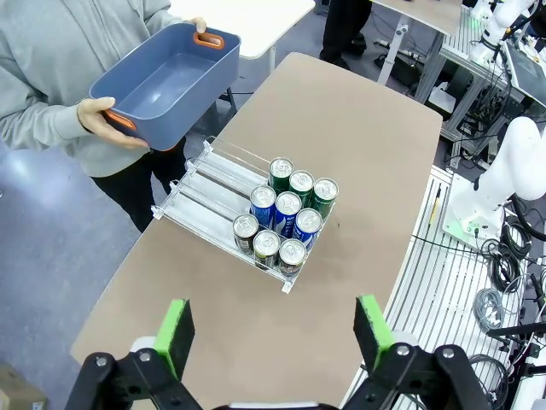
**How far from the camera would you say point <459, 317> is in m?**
Close to 0.770 m.

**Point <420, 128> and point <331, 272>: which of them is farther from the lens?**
I think point <420, 128>.

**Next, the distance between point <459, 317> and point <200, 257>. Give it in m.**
I'd say 0.766 m.

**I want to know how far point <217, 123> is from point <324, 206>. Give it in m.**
I'd say 1.364 m.

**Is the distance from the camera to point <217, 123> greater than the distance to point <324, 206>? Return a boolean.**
true

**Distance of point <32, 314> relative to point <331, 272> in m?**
My estimate is 1.804 m.

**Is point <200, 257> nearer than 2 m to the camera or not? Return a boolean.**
true

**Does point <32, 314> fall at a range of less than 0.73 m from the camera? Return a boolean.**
false

